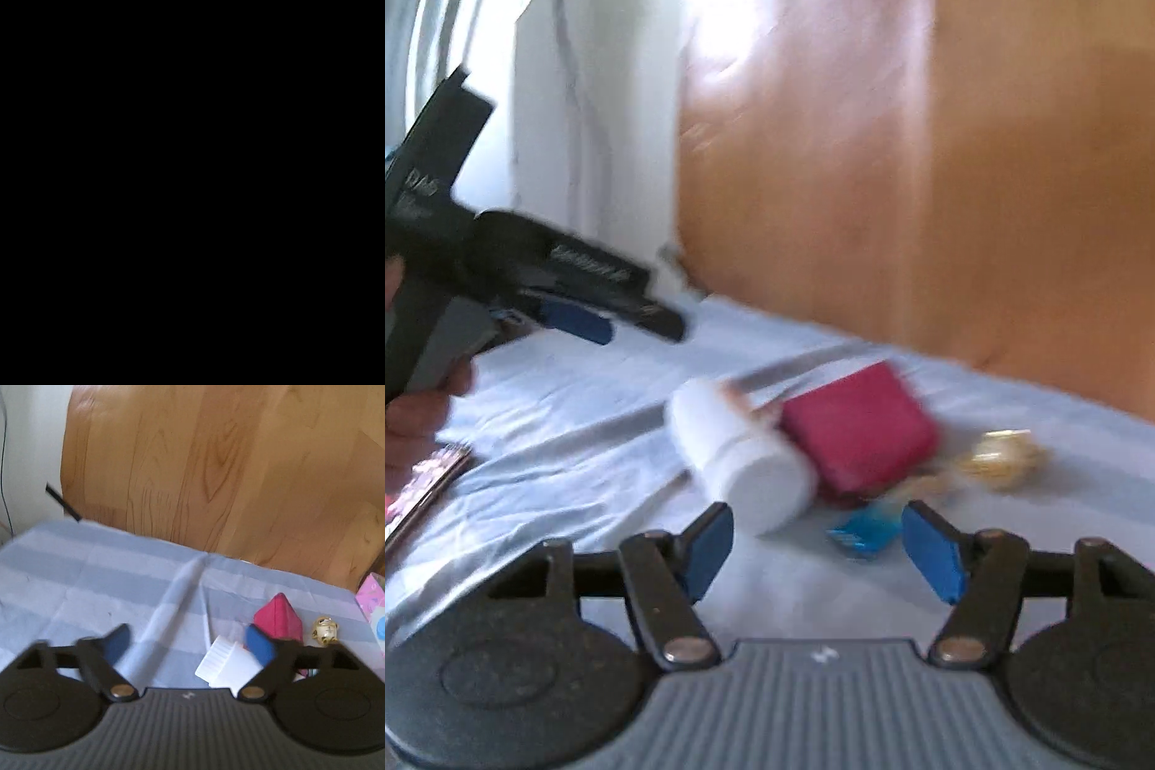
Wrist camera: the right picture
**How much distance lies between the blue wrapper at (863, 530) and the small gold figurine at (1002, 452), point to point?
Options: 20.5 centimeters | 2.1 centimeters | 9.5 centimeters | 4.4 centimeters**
9.5 centimeters

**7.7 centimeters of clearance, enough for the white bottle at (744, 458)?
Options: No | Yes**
Yes

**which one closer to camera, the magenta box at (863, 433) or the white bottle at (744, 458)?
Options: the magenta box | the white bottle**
the white bottle

